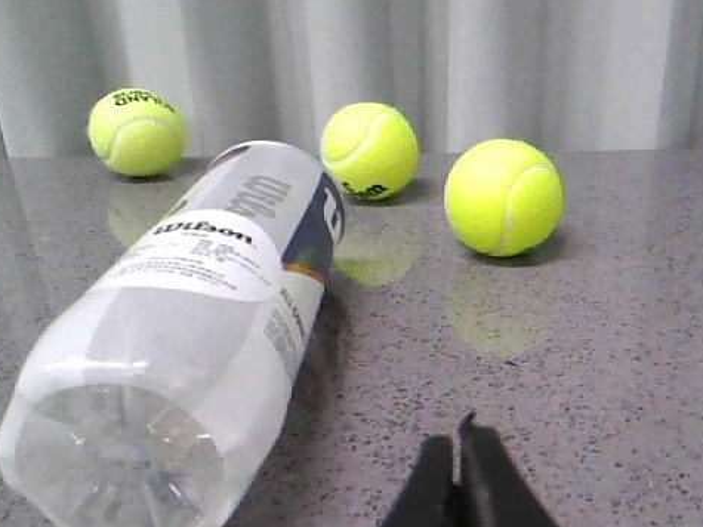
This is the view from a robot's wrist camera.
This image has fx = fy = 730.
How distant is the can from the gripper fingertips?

approximately 0.121 m

